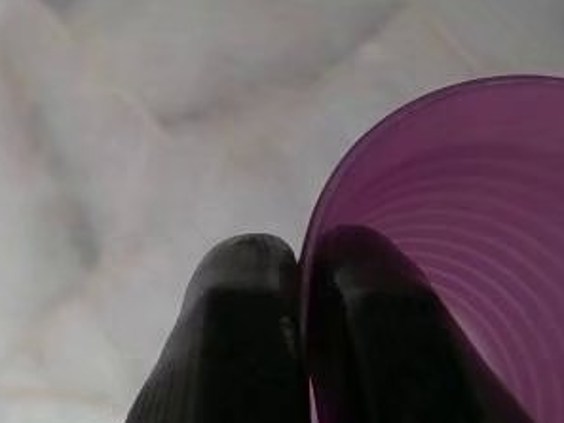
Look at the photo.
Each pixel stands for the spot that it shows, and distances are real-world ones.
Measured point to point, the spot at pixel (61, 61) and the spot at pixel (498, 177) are 72.6cm apart.
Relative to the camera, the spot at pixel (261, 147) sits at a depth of 76.4cm.
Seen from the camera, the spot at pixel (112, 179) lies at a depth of 76.6cm.
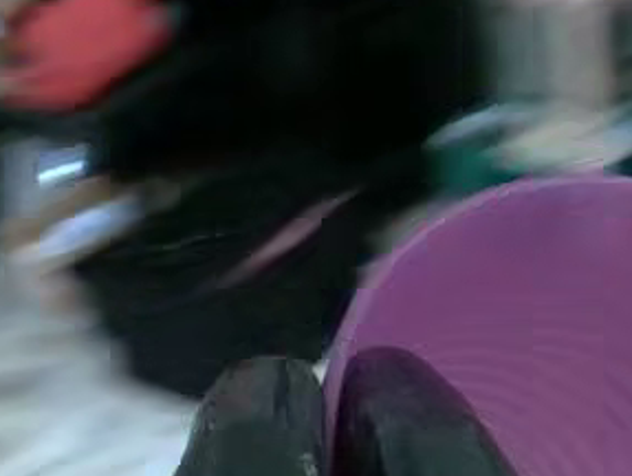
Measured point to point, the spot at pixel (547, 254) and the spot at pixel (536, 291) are 0.6cm apart.
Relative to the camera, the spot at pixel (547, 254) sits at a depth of 12.2cm.
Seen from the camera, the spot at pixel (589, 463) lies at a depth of 13.1cm.
